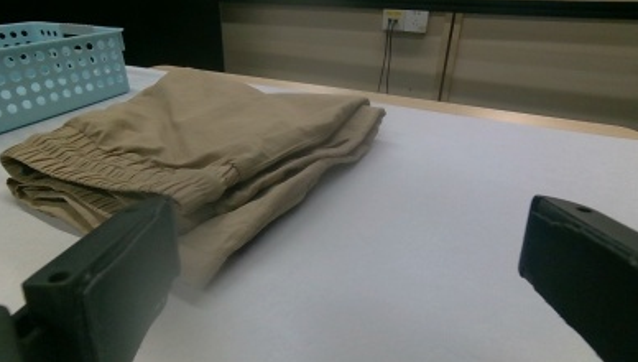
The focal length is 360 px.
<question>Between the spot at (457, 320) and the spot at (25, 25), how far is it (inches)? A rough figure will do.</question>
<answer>Approximately 27 inches</answer>
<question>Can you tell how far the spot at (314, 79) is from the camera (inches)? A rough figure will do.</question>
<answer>Approximately 65 inches</answer>
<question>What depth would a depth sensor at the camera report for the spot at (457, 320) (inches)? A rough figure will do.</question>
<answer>Approximately 7 inches</answer>
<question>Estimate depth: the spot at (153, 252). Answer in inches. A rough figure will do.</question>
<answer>Approximately 3 inches</answer>
